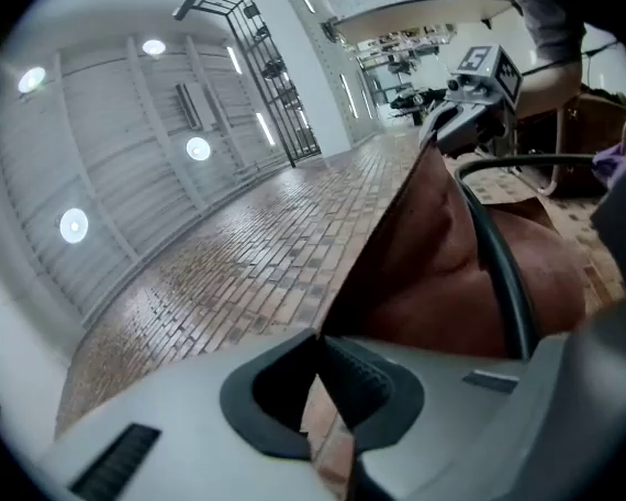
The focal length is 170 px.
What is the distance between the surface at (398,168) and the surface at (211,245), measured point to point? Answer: roughly 1517 mm
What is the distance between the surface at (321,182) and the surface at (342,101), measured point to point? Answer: roughly 2928 mm
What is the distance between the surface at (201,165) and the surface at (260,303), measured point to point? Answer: roughly 4659 mm
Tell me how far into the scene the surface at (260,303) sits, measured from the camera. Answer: 480 mm from the camera.
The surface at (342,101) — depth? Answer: It's roughly 2737 mm from the lens.
